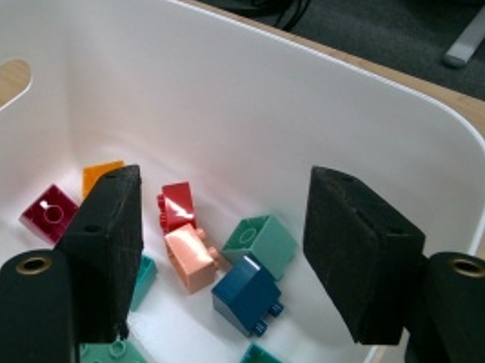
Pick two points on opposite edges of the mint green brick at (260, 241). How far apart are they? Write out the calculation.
Real size ≈ 4.3 cm
Opposite edges: (235, 229), (293, 258)
Apparent size = √((293 - 235)² + (258 - 229)²) = 65 px
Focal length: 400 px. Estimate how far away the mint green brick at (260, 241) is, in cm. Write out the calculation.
Depth = focal length × real size / apparent size = 400 × 4.3 / 65 = 26.5 cm
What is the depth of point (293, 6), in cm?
161.2
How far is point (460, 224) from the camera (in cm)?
13.6
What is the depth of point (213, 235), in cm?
28.4
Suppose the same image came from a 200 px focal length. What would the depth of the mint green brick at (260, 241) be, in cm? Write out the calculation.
Depth = focal length × real size / apparent size = 200 × 4.3 / 65 = 13.2 cm
